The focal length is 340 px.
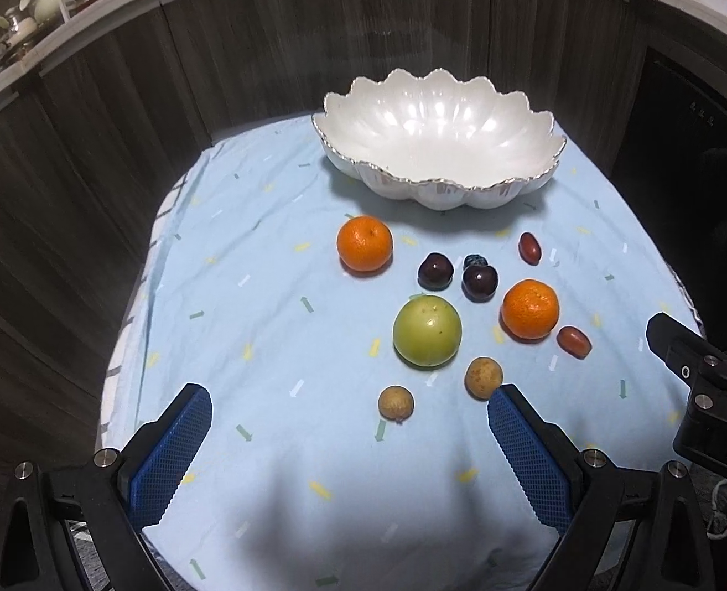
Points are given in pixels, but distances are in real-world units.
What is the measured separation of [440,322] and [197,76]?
62.6 centimetres

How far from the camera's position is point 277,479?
0.638ft

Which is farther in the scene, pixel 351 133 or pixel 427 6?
pixel 427 6

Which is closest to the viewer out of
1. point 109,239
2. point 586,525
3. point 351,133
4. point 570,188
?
point 586,525

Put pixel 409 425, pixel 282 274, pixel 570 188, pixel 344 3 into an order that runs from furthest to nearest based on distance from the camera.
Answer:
pixel 344 3 > pixel 570 188 > pixel 282 274 > pixel 409 425

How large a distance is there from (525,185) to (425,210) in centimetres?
10.4

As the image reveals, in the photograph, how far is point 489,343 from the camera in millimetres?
243

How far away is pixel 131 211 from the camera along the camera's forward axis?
719 millimetres

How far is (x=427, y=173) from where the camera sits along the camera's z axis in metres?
0.363

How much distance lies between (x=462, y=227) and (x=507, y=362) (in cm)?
14.3

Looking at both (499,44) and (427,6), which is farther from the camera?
(499,44)

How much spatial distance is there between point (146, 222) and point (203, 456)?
78.6 centimetres

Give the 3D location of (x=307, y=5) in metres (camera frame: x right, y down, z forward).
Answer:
(-0.088, -0.493, 0.417)

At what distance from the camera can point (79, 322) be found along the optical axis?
0.589m

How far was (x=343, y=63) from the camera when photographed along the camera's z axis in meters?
0.521

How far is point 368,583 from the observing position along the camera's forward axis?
0.491ft

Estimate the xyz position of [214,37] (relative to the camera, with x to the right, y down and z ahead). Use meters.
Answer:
(-0.261, -0.460, 0.433)

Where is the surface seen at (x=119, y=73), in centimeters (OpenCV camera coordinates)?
(-47.3, -43.6, 43.0)

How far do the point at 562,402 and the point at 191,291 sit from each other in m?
0.328

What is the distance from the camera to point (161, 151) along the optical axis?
604mm

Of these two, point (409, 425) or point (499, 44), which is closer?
point (409, 425)

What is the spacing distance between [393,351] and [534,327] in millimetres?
106

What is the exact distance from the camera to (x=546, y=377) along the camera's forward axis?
22.1 centimetres
